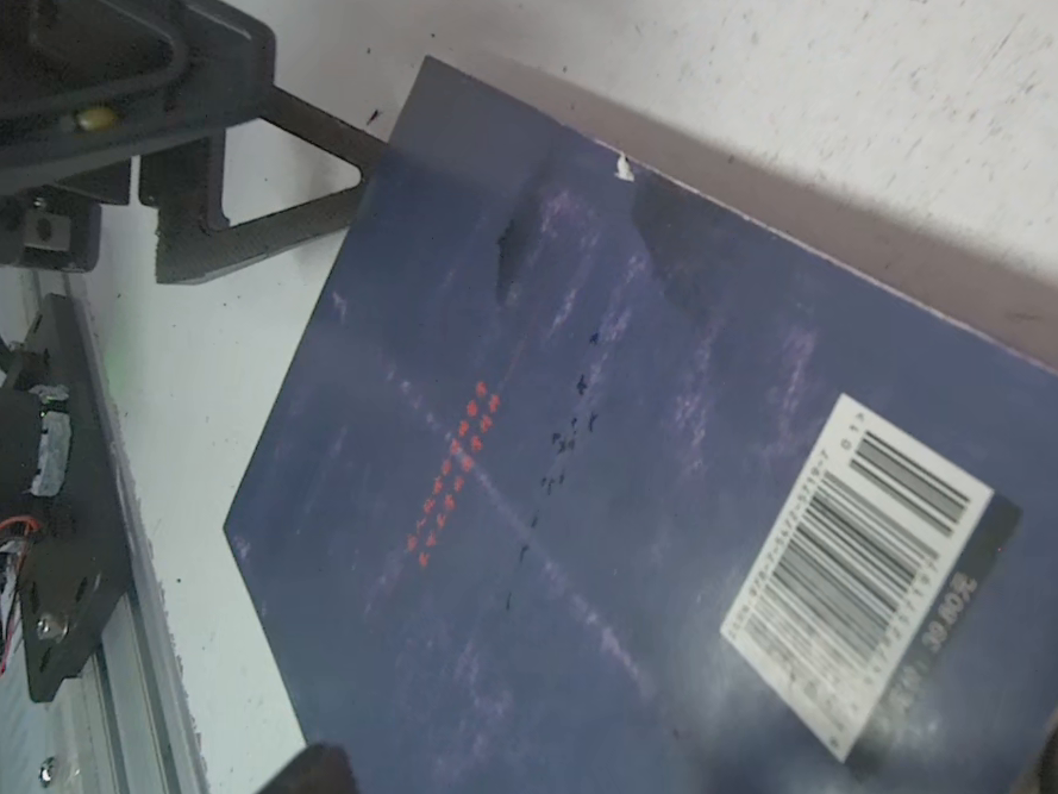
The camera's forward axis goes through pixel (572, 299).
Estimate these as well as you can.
(1) What is the camera-relative position of the barcode label, in cm, with the axes x right, y down, z forward?
Solution: (3.5, 2.4, 10.8)
(2) If the camera's axes are x right, y down, z forward, what are the coordinates of the book relative to the camera, in cm?
Solution: (1.2, 3.4, 12.5)
